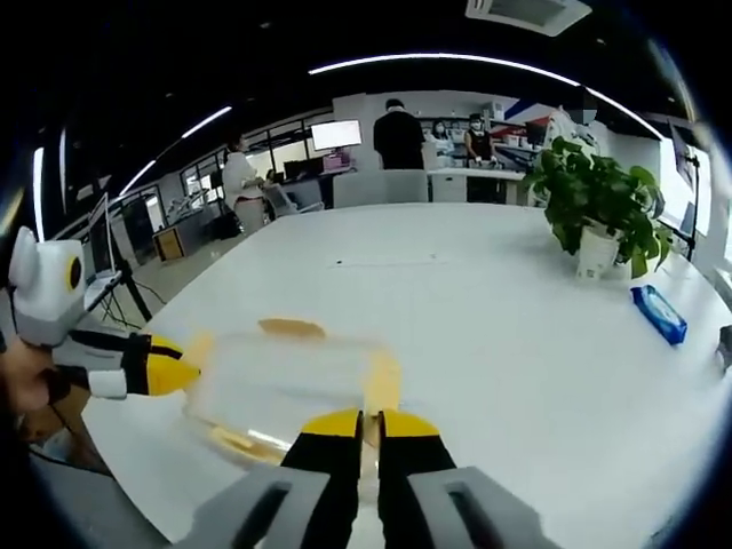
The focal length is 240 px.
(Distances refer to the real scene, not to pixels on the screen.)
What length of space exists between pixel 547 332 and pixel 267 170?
5.229 metres

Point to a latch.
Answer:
(381, 383)

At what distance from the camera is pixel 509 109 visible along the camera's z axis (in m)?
2.854

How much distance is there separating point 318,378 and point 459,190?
2.596 metres

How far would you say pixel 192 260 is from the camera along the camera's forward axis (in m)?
3.045

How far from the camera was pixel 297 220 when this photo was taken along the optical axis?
1000mm

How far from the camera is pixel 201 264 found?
2.755 meters

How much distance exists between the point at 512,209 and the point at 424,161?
1582 mm

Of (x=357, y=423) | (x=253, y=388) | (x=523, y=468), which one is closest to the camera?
(x=357, y=423)

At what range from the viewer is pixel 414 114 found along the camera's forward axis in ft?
10.811

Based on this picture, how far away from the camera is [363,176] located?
3.291 ft

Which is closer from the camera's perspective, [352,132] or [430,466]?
[430,466]

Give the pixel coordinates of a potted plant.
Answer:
(597, 206)

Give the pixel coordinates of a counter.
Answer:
[480,181]

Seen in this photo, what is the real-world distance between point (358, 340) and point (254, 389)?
15.2 centimetres

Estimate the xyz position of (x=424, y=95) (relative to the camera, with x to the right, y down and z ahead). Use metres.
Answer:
(1.001, -3.423, 3.072)

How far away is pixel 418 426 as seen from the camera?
89mm

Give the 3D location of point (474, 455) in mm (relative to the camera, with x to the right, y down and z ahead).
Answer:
(96, 148, 163)

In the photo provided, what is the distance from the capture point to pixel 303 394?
0.688 feet

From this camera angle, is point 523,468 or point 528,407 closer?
point 523,468

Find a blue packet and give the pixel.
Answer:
[659, 312]
